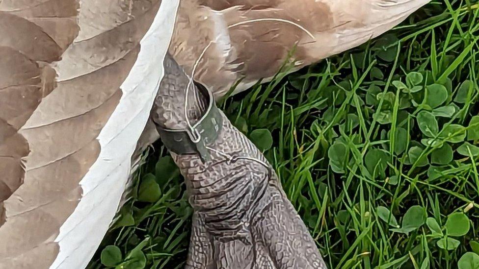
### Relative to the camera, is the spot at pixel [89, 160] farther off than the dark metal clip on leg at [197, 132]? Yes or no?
no

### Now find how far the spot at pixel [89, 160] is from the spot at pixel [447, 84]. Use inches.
Close to 7.2 inches.

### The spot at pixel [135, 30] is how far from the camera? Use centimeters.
Somewhere near 30.9 centimeters.

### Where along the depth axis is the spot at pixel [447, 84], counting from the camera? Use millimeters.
Maybe 437 millimeters.

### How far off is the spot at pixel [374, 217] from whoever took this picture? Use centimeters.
Around 40.7 centimeters.

